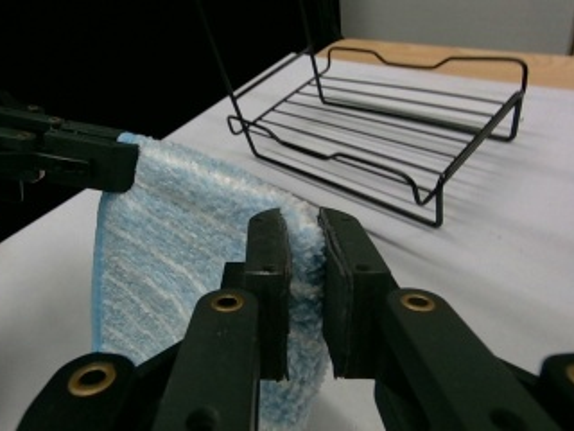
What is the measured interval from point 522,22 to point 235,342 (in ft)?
5.040

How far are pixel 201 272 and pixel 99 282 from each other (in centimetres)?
7.0

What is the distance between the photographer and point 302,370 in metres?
0.101

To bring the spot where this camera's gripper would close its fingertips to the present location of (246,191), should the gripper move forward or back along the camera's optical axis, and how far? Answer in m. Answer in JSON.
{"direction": "forward", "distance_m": 0.023}

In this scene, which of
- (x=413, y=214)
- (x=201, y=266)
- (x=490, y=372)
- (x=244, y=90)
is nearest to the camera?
(x=490, y=372)

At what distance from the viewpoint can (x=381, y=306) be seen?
0.077 m

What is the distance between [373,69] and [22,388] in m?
0.455

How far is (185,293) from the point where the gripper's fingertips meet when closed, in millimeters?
71

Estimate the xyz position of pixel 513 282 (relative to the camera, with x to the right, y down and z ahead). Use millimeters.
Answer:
(128, 38, 226)

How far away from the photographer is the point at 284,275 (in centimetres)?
7.7

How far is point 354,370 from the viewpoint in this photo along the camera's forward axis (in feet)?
0.264

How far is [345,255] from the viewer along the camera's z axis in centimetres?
8.4

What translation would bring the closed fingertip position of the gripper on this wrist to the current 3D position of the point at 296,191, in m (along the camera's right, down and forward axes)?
(0.005, -0.027, 0.223)

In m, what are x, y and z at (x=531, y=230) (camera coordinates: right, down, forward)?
(0.151, 0.009, 0.247)

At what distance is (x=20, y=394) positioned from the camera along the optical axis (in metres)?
0.254

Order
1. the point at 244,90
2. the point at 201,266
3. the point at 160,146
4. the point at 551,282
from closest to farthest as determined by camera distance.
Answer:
1. the point at 201,266
2. the point at 160,146
3. the point at 551,282
4. the point at 244,90

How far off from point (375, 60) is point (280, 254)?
19.25 inches

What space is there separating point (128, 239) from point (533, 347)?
20.4 centimetres

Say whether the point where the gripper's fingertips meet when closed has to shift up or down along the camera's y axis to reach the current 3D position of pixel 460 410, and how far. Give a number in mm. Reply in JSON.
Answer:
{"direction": "down", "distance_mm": 17}

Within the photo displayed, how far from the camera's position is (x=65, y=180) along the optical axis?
0.172 m

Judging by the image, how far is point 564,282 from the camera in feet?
0.716

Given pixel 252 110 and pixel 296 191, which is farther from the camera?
pixel 252 110

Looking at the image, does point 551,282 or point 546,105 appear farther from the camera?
point 546,105

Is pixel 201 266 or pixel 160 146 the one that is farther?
pixel 160 146

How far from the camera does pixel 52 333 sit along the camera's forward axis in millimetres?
289

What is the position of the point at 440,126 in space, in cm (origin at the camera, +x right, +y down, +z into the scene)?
(13.3, -7.8, 34.7)

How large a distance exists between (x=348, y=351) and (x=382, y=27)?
5.748 ft
